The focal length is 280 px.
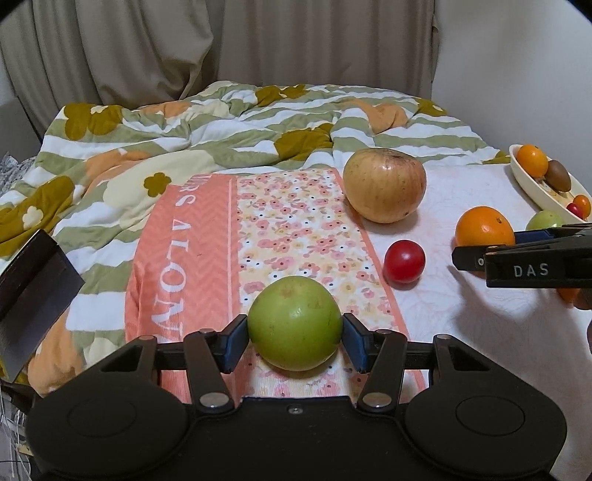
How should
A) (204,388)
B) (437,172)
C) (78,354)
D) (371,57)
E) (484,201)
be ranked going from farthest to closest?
(371,57) → (78,354) → (437,172) → (484,201) → (204,388)

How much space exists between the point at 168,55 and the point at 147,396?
1257 millimetres

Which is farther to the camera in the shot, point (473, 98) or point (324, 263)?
point (473, 98)

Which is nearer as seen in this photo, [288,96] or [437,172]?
[437,172]

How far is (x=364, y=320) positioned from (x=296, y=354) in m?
0.067

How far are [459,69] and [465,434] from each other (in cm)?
141.4

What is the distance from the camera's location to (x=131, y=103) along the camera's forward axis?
93.0 centimetres

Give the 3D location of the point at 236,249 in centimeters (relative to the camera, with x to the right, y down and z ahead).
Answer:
(-4.7, -0.7, 21.7)

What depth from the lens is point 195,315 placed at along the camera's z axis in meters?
0.178

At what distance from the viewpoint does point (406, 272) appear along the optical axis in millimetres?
182

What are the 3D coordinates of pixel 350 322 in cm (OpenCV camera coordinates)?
(2.7, 3.1, 13.1)

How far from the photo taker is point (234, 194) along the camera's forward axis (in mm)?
260

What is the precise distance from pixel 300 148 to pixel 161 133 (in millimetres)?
441

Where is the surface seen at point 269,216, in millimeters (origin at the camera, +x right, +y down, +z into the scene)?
(-24, -37, 242)

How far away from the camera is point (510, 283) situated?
12.1 cm

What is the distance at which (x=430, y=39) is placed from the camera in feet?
2.988

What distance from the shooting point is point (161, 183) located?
55.5cm

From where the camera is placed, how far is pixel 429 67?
3.388 feet

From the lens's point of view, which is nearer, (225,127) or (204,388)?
(204,388)

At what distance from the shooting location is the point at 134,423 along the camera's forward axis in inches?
1.83

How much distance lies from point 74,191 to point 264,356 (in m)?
0.774

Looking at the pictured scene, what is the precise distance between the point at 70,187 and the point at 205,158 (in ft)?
1.367

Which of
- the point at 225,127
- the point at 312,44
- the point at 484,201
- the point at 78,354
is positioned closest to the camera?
the point at 484,201
